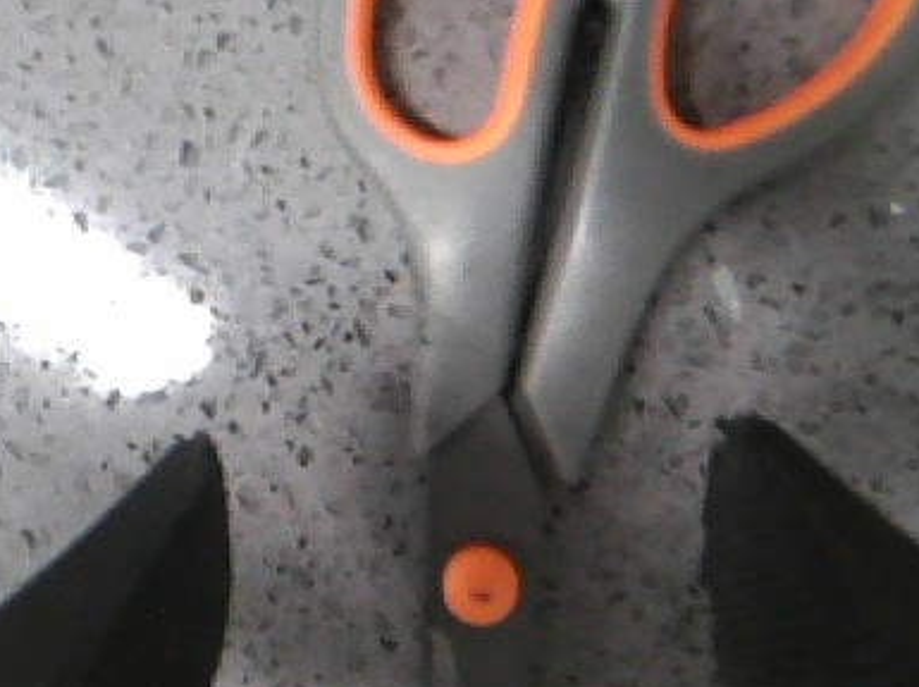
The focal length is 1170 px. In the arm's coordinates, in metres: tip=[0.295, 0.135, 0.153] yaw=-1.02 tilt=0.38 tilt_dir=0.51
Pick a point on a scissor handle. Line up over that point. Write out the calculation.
Scissor handle: pixel (466, 189)
Where the gripper would land: (478, 451)
Offset right in the picture ≈ -0.001 m
Offset up in the picture ≈ 0.033 m
Picture right, in the arm's axes = (cos(yaw), sin(yaw)) = (cos(-1.02), sin(-1.02)) = (0.523, -0.852)
Picture up, in the arm's axes = (-sin(yaw), cos(yaw)) = (0.852, 0.523)
Move = offset right × picture right + offset up × picture up = -0.001 × (0.523, -0.852) + 0.033 × (0.852, 0.523) = (0.028, 0.018) m
Goal = tip + move = (0.295, 0.135) + (0.028, 0.018) = (0.323, 0.153) m
Distance to move = √(0.028² + 0.018²) = 0.033 m
Lined up already (within 0.02 m)? 0.033 ≥ 0.02, so no
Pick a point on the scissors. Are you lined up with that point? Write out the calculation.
Scissors: pixel (531, 320)
Where the gripper would land: (478, 451)
Offset right in the picture ≈ 0.008 m
Offset up in the picture ≈ 0.016 m
Picture right, in the arm's axes = (cos(yaw), sin(yaw)) = (cos(-1.02), sin(-1.02)) = (0.523, -0.852)
Picture up, in the arm's axes = (-sin(yaw), cos(yaw)) = (0.852, 0.523)
Move = offset right × picture right + offset up × picture up = 0.008 × (0.523, -0.852) + 0.016 × (0.852, 0.523) = (0.018, 0.002) m
Goal = tip + move = (0.295, 0.135) + (0.018, 0.002) = (0.313, 0.137) m
Distance to move = √(0.018² + 0.002²) = 0.018 m
Lined up (within 0.02 m)? 0.018 < 0.02, so yes
